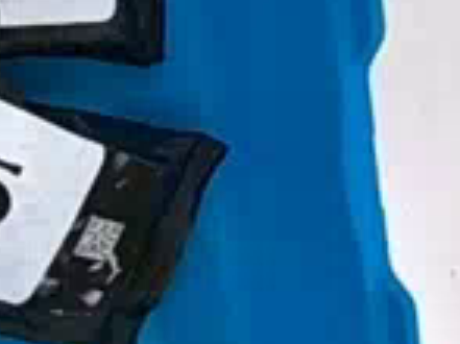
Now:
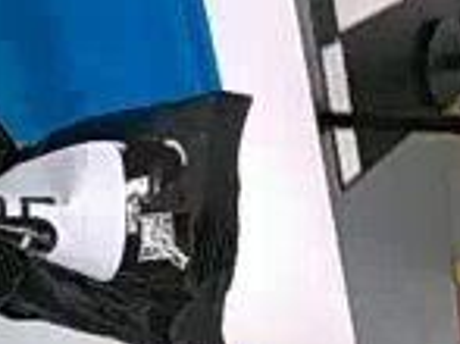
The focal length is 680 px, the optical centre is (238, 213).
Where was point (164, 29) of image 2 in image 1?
out of view
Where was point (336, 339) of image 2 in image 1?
out of view
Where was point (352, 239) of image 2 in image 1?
out of view
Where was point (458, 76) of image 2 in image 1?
out of view
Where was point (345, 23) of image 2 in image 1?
out of view
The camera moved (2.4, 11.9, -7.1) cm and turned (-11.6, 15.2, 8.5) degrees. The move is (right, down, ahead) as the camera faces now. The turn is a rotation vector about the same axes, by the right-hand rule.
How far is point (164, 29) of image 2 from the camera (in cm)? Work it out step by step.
Match in image 1: out of view, so can't triangulate
Estimated depth ≈ 33.4 cm
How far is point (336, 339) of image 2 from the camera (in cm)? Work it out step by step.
Match in image 1: out of view, so can't triangulate
Estimated depth ≈ 60.7 cm
